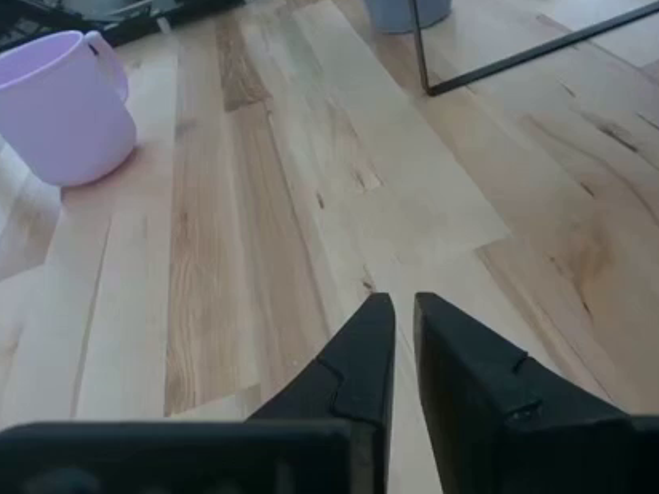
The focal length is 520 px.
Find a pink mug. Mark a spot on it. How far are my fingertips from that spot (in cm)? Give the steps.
Where the fingertips would meet: at (402, 310), depth ≈ 10.9 cm
Pink mug: at (50, 90), depth ≈ 34.2 cm
Forward = object depth − fingertip depth = 34.2 − 10.9 = 23.3 cm
Right of the fingertips ≈ -21.1 cm
Down from the fingertips ≈ -10.6 cm
Distance = √(forward² + right² + down²) = √(23.3² + (-21.1)² + (-10.6)²) = 33.2 cm
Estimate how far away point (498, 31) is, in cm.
40.3
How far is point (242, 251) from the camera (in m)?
0.289
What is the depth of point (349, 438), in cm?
3.7
